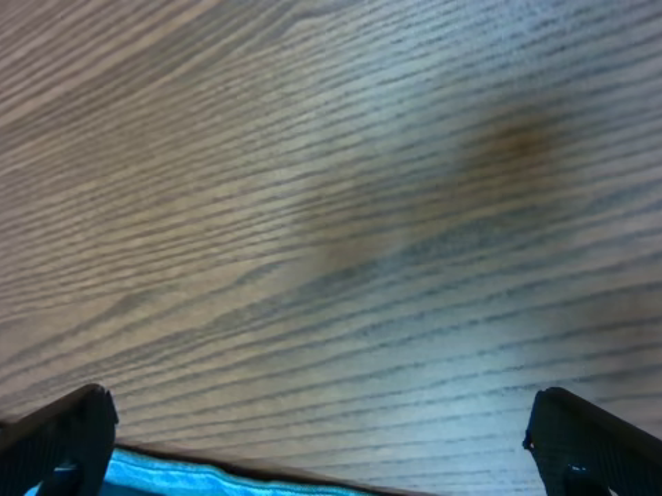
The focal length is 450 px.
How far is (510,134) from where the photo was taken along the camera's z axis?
0.477ft

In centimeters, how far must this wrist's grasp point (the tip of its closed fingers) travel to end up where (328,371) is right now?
9.9

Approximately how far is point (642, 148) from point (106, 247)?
217 millimetres

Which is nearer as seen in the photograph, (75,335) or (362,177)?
(362,177)

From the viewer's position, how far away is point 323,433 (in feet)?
0.665

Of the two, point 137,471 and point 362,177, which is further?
point 137,471

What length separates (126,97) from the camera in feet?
0.606

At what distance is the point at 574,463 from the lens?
0.081 metres

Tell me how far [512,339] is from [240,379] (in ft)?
0.396

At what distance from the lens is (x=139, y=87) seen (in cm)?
18.1

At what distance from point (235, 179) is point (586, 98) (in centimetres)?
12.6

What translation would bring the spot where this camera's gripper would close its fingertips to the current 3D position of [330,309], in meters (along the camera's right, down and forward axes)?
(0.002, -0.009, 0.089)

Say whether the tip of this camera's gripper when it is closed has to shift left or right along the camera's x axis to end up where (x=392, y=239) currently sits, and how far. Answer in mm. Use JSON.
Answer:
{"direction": "right", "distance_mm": 25}

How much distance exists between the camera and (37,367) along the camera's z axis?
252 millimetres

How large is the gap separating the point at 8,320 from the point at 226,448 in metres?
0.145

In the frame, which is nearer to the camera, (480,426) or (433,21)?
(433,21)

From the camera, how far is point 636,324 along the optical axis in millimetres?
150

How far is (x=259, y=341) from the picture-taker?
19.9cm

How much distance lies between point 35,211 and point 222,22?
138mm

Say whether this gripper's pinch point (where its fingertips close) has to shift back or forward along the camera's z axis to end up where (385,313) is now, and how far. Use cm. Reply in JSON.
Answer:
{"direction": "forward", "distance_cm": 8.2}

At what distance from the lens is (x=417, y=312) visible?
173mm

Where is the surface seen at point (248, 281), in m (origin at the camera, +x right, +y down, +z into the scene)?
(-0.035, 0.015, 0.192)

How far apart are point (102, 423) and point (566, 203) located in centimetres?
14.4

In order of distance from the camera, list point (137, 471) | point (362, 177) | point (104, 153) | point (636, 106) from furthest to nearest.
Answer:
1. point (137, 471)
2. point (104, 153)
3. point (362, 177)
4. point (636, 106)

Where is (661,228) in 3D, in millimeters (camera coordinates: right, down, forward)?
(103, -6, 140)

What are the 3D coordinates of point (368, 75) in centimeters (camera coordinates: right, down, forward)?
(1.3, -6.0, 15.4)

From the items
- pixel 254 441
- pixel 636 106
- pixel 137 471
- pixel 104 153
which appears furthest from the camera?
pixel 137 471
